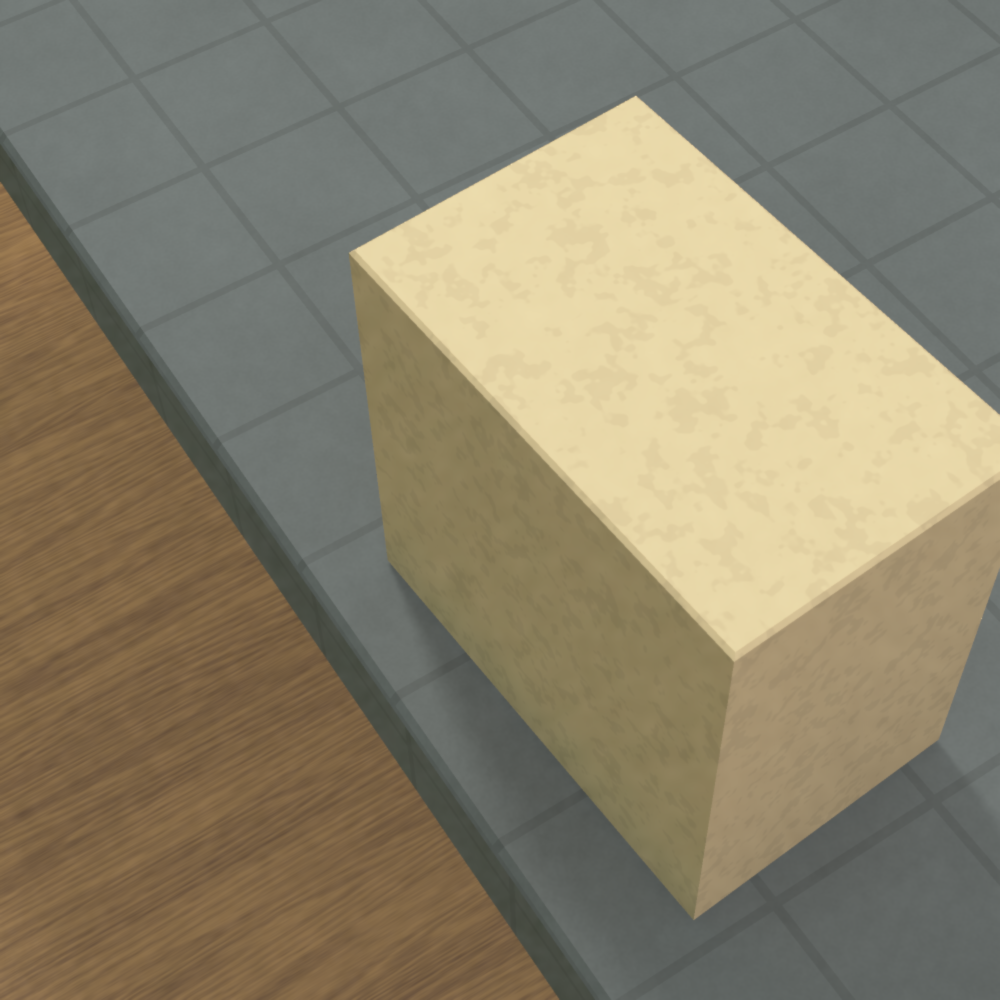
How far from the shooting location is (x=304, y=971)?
1.21m

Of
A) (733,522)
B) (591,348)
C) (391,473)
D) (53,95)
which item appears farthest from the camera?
(53,95)

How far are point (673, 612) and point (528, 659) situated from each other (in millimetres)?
74

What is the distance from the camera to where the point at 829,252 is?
0.45 metres

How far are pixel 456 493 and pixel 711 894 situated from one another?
87 mm

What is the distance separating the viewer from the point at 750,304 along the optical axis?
0.31 m

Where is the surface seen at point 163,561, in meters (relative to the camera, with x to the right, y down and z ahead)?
(-0.247, 0.045, 1.395)

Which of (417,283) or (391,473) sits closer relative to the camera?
(417,283)

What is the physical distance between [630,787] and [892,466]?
84 mm

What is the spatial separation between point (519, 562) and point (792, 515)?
59mm

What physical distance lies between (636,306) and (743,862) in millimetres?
106

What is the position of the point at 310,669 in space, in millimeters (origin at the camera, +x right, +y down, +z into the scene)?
(-133, 119, 1340)

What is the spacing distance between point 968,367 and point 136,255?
194 mm

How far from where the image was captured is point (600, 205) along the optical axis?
1.065 ft

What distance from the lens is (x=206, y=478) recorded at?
17.43 inches

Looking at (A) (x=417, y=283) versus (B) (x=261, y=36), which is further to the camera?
(B) (x=261, y=36)

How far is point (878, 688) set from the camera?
1.065 feet

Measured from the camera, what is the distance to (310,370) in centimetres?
42.9

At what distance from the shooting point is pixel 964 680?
0.38m

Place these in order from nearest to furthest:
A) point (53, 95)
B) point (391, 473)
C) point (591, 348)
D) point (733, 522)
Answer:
point (733, 522)
point (591, 348)
point (391, 473)
point (53, 95)

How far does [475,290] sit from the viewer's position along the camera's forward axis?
0.31 metres

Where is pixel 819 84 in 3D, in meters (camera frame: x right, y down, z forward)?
(0.080, -0.104, 0.478)

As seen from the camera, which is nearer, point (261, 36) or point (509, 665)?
point (509, 665)
